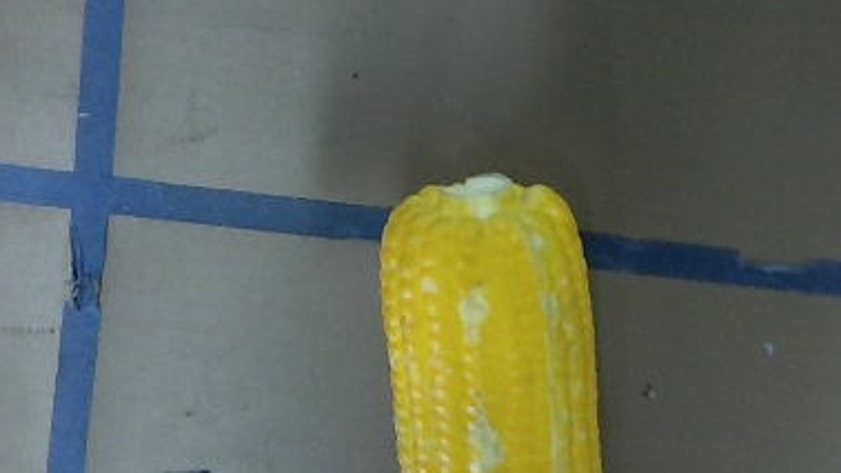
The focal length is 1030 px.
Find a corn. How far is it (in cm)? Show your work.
Pixel: (487, 309)
Edges: (396, 428), (595, 408)
Span in pixels = √((595 - 396)² + (428 - 408)²) = 200 px
Real span ≈ 4.8 cm
Depth = focal length · real span / span in pixels = 1030 · 4.8 / 200 = 24.7 cm
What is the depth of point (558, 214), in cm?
24.9
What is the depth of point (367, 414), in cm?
28.5
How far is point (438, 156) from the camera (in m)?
0.276
